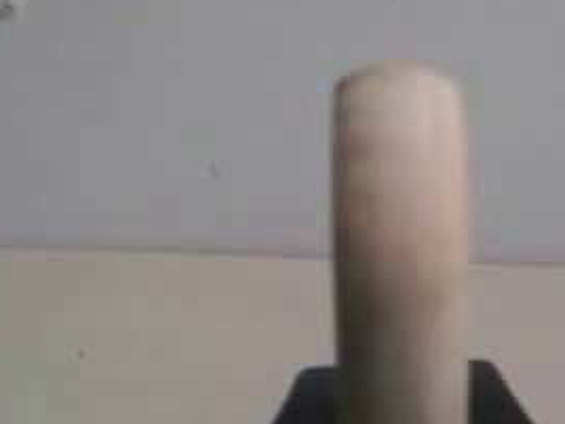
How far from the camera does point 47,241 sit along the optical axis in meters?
0.514

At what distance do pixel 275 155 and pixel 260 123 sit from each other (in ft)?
0.052

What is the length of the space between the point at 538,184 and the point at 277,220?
11.9 cm

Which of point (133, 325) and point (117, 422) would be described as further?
point (133, 325)

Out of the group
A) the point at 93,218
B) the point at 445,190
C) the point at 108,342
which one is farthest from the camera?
the point at 93,218

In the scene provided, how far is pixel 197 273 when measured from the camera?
47.8 centimetres

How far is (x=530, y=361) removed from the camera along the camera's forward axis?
39.1 cm

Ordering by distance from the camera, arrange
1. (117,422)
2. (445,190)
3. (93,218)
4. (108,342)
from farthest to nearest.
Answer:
(93,218)
(108,342)
(117,422)
(445,190)

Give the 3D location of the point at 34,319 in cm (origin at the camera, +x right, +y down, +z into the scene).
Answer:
(-10.6, 4.6, 46.4)

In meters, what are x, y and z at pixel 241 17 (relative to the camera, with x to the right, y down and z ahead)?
(-0.017, -0.079, 0.421)

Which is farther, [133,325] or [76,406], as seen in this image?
[133,325]

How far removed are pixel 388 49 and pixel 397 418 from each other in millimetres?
337

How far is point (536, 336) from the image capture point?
0.403 m

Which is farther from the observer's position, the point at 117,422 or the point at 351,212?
the point at 117,422

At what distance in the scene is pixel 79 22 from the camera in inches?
17.47

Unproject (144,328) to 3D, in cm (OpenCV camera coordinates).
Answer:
(-5.7, 4.8, 44.7)

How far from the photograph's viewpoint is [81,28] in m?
0.445

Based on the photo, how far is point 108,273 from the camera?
1.601 ft

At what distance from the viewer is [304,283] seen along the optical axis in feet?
1.505

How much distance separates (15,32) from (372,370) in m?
0.401

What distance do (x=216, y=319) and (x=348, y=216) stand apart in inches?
14.46

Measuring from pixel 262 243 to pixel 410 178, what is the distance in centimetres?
40.0

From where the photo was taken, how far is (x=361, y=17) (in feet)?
1.331
